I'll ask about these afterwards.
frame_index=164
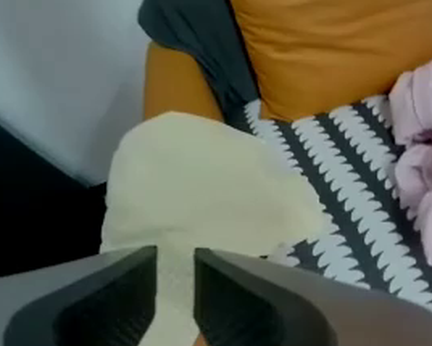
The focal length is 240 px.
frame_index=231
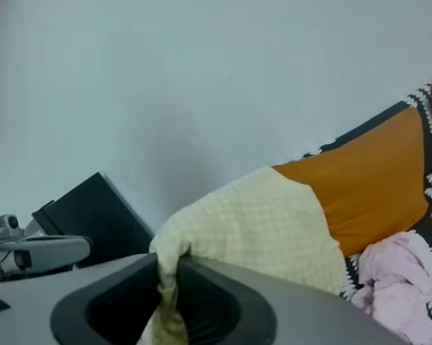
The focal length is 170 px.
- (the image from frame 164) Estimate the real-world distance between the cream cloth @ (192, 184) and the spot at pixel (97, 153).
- 66 cm
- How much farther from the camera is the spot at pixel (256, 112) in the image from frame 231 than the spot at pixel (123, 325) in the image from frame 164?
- 52 cm
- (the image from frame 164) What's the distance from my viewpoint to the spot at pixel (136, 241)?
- 20 cm
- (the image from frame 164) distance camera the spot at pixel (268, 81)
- 40 cm
